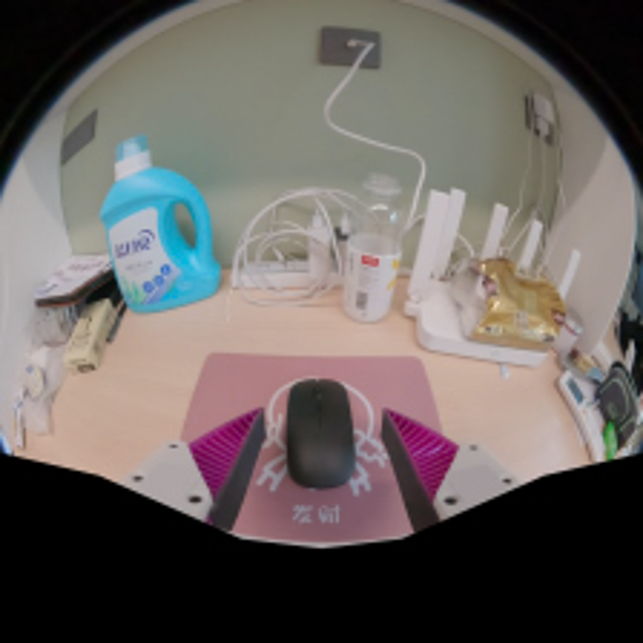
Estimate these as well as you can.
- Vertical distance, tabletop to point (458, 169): 8.3 in
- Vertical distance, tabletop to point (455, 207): 6.2 in
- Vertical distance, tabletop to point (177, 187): 7.2 in
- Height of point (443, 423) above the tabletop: 0.0 in
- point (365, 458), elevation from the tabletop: 0.0 in
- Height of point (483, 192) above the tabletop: 7.3 in
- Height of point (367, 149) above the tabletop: 8.4 in
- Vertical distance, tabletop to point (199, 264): 2.3 in
